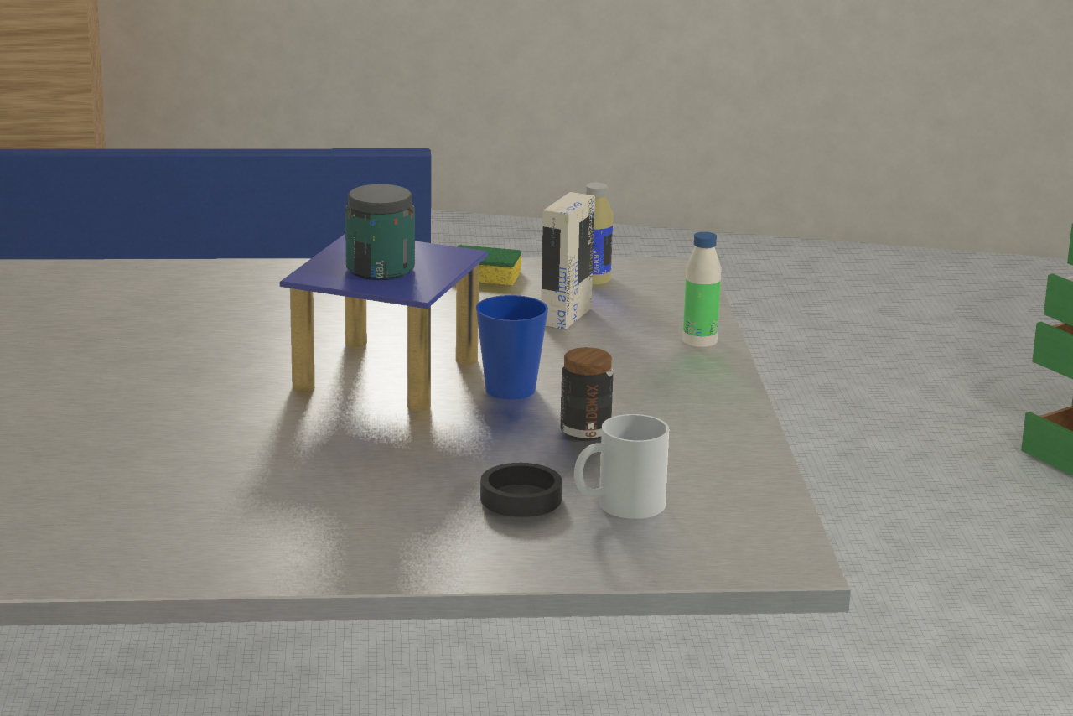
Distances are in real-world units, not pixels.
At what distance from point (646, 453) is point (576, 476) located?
0.084m

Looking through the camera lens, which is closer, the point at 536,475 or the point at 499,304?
the point at 536,475

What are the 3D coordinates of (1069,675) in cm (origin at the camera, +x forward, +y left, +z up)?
(337.8, -82.1, -48.9)

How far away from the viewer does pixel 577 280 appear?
3011 mm

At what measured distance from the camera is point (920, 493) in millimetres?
3965

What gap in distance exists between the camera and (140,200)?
436.8 centimetres

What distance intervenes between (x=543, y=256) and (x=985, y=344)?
1921mm

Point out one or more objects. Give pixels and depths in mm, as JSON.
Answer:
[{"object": "jar", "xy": [586, 392], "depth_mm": 2635}]

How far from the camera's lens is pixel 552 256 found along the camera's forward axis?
2.970 metres

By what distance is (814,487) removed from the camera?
397.8 centimetres

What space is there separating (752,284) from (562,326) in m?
2.007

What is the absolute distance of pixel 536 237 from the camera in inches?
205.49

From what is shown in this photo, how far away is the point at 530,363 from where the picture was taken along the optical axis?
2.760 meters

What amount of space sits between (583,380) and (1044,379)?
2088mm

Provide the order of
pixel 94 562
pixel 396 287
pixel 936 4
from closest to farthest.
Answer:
pixel 94 562, pixel 396 287, pixel 936 4

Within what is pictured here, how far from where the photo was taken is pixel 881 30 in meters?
5.039

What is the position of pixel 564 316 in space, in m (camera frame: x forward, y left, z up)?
(2.995, -0.038, 0.057)

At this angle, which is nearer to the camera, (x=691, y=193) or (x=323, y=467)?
(x=323, y=467)
